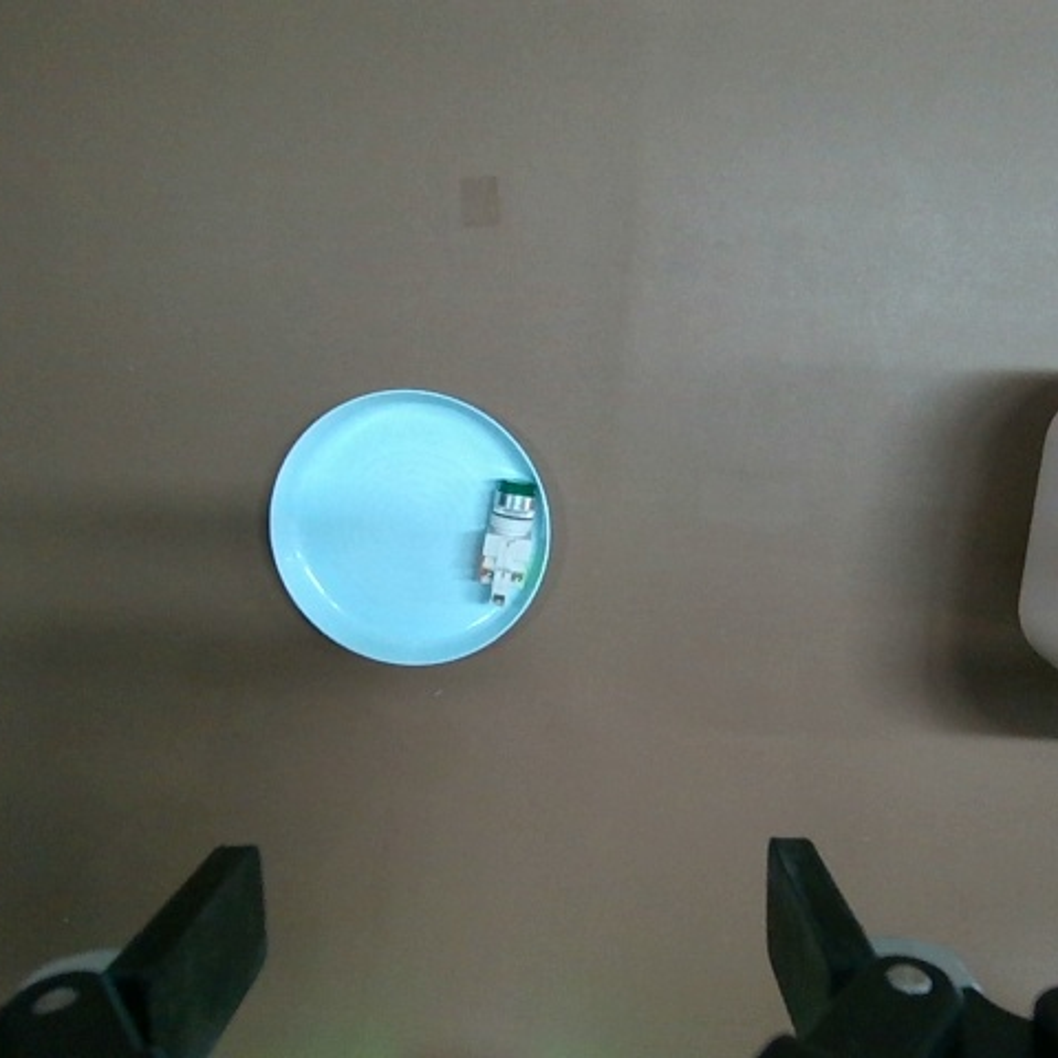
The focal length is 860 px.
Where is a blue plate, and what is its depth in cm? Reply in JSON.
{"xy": [382, 494], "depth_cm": 57.2}
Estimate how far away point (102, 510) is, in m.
0.57
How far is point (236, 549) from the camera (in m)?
0.58
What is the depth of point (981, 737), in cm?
60.9
